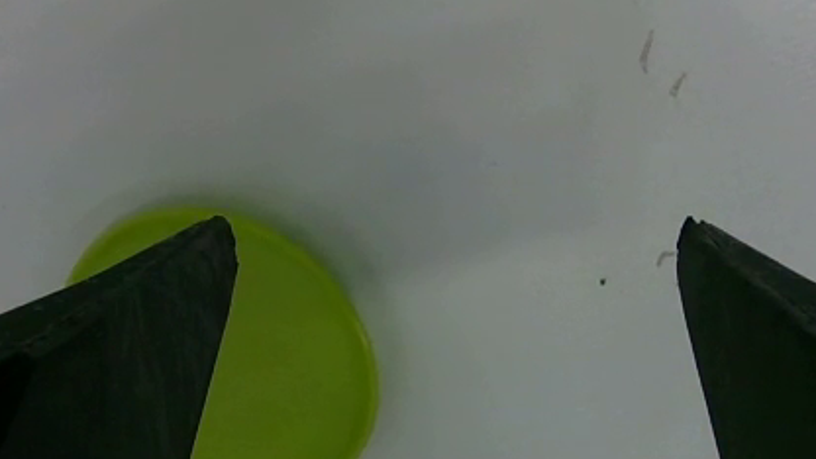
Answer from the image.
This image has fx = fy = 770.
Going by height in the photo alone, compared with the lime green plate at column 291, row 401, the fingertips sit higher.
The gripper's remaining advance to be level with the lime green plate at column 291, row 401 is 5 cm.
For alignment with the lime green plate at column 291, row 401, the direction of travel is left.
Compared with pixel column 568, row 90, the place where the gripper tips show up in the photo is lower.
